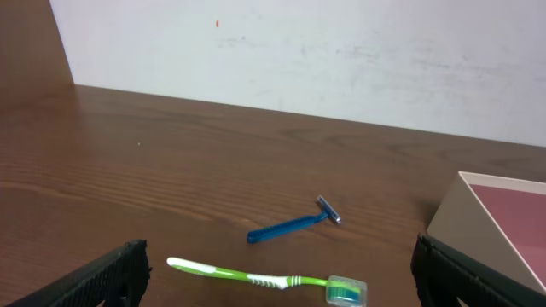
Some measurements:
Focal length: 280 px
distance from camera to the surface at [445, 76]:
0.537 m
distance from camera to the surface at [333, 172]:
0.434 m
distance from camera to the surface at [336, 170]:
0.439 m
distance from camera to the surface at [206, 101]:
0.629 m
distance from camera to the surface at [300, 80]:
0.580 m
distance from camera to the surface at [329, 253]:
0.301 m
